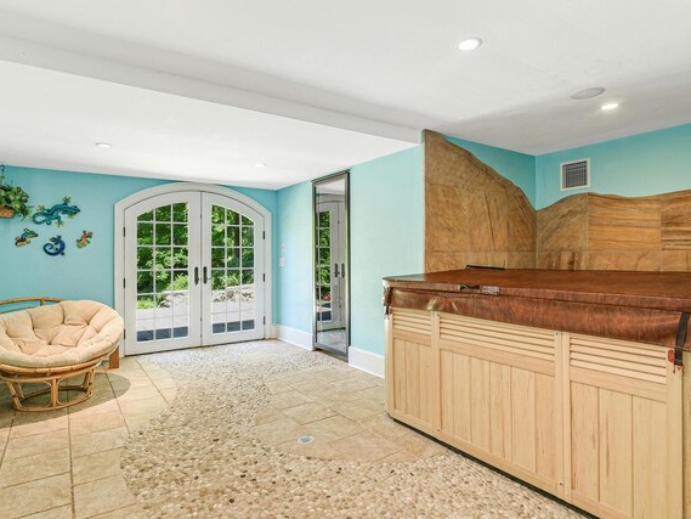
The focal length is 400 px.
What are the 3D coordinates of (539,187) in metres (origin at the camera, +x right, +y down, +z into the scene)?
(2.25, -0.83, 4.69)

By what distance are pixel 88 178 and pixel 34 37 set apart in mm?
3050

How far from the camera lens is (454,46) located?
90.2 inches

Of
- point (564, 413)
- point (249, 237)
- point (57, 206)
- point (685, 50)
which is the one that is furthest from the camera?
point (249, 237)

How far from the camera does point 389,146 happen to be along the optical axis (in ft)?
12.3

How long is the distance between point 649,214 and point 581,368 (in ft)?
9.21

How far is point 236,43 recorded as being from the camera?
2.21 metres

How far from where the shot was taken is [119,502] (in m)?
2.01

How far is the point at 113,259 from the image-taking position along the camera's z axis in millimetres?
4848

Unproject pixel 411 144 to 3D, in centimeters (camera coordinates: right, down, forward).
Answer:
(60, -106, 369)

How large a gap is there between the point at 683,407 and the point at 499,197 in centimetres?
299

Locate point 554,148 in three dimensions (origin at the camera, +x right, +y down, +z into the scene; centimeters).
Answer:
(229, -121, 446)

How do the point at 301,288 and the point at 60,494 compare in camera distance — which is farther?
the point at 301,288

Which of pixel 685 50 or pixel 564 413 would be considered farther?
pixel 685 50

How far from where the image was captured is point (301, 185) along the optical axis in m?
5.51

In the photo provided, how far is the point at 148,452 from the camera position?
252 centimetres

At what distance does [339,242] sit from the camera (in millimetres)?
5754

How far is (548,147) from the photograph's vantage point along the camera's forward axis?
440 centimetres

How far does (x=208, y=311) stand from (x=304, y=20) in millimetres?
4294

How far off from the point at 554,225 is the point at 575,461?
3.17 meters

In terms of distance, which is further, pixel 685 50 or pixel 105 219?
pixel 105 219

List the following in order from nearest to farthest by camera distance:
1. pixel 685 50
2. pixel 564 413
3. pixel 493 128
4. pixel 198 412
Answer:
pixel 564 413 → pixel 685 50 → pixel 198 412 → pixel 493 128

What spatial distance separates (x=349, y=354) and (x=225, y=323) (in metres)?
2.04
